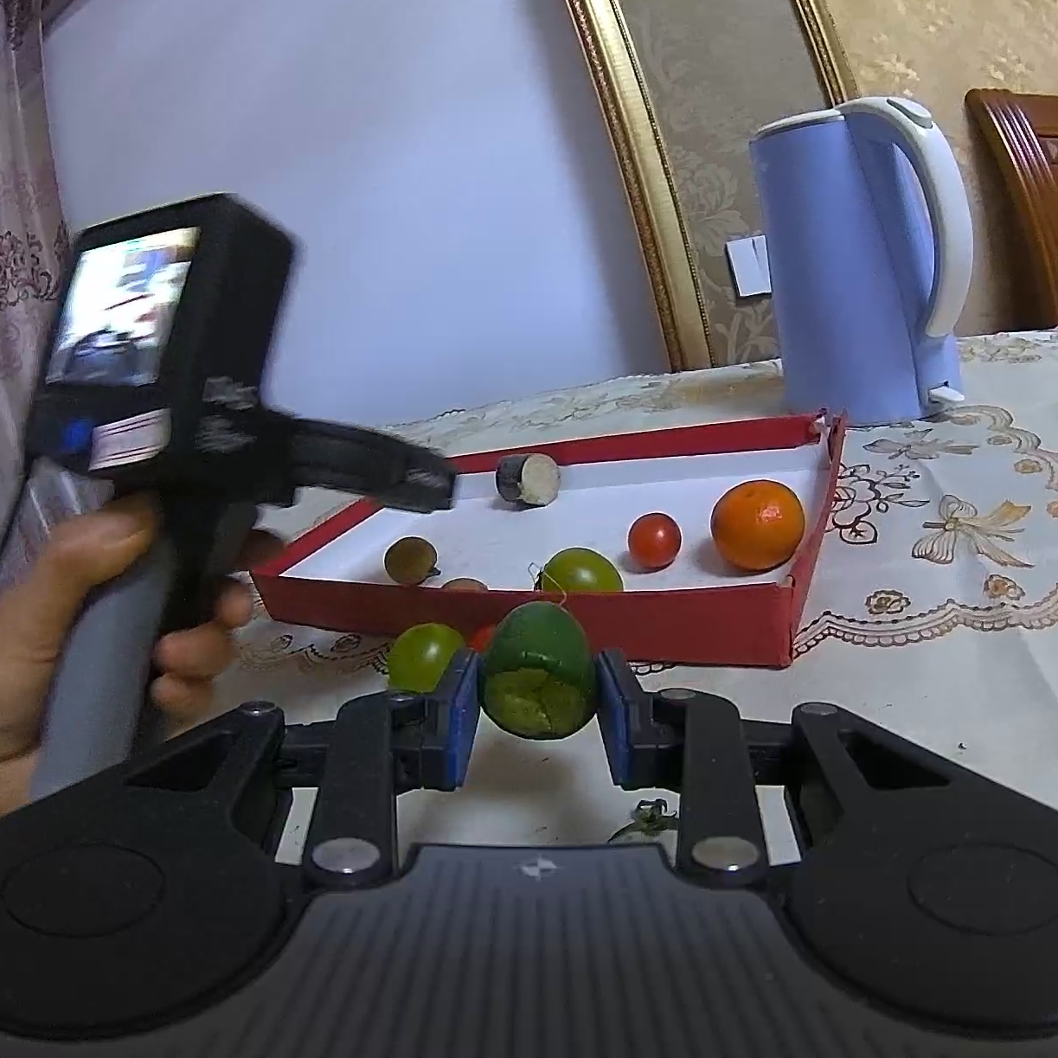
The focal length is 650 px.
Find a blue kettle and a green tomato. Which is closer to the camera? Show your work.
Blue kettle: pixel (861, 280), depth: about 38.8 cm
Green tomato: pixel (581, 572), depth: about 27.0 cm
Compare the depths: 27.0 < 38.8
Answer: green tomato
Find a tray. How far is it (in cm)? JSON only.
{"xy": [631, 626], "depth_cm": 24.0}
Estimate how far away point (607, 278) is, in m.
1.054
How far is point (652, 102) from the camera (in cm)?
85.4
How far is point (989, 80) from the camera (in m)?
0.735
